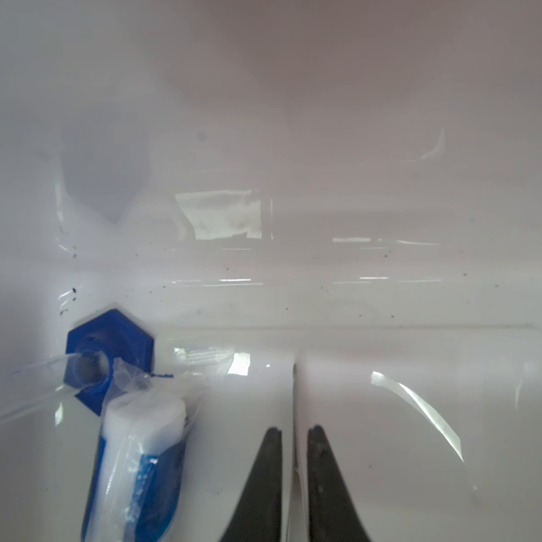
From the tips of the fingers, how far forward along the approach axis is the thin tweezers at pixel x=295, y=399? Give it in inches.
1.4 in
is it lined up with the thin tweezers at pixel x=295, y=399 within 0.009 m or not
no
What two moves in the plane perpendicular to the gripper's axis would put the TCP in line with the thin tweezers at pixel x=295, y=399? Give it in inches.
0.1 in right; 0.8 in down
